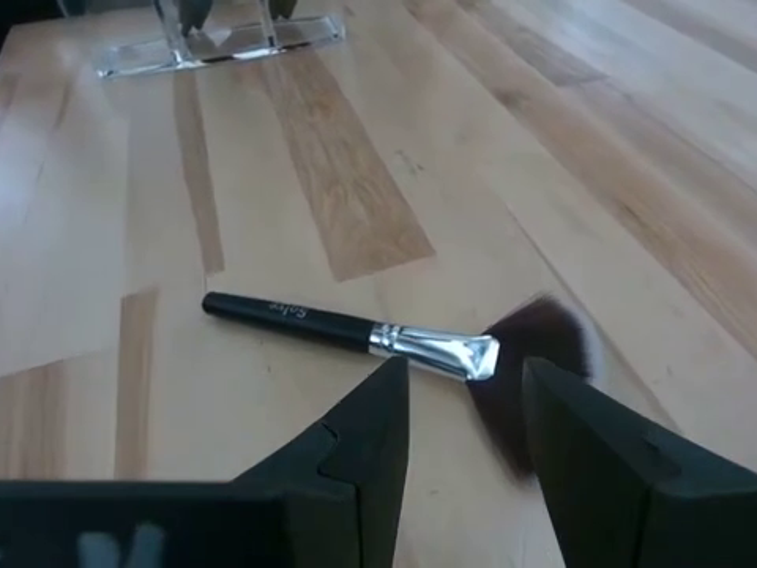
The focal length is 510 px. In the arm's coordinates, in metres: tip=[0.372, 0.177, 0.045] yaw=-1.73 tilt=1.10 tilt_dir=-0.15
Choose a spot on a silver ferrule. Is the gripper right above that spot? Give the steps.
Silver ferrule: at (456, 355)
Where the gripper would land: (457, 486)
Error right in the image ≈ 0.001 m
Error up in the image ≈ 0.042 m
Image right, in the arm's axes = (cos(yaw), sin(yaw)) = (cos(-1.73), sin(-1.73)) = (-0.159, -0.987)
Image up, in the arm's axes = (-sin(yaw), cos(yaw)) = (0.987, -0.159)
Move = error right * image right + error up * image up = 0.001 * (-0.159, -0.987) + 0.042 * (0.987, -0.159) = (0.041, -0.008) m
Target = tip + move = (0.372, 0.177) + (0.041, -0.008) = (0.413, 0.169) m
Length of the move = sqrt(0.041^2 + (-0.008)^2) = 0.042 m
Lined up (within 0.02 m)? 0.042 >= 0.02, so no
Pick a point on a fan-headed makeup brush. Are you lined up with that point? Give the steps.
Fan-headed makeup brush: at (544, 332)
Where the gripper would land: (457, 486)
Error right in the image ≈ 0.036 m
Error up in the image ≈ 0.057 m
Image right, in the arm's axes = (cos(yaw), sin(yaw)) = (cos(-1.73), sin(-1.73)) = (-0.159, -0.987)
Image up, in the arm's axes = (-sin(yaw), cos(yaw)) = (0.987, -0.159)
Move = error right * image right + error up * image up = 0.036 * (-0.159, -0.987) + 0.057 * (0.987, -0.159) = (0.051, -0.045) m
Target = tip + move = (0.372, 0.177) + (0.051, -0.045) = (0.423, 0.132) m
Length of the move = sqrt(0.051^2 + (-0.045)^2) = 0.068 m
Lined up (within 0.02 m)? 0.068 >= 0.02, so no
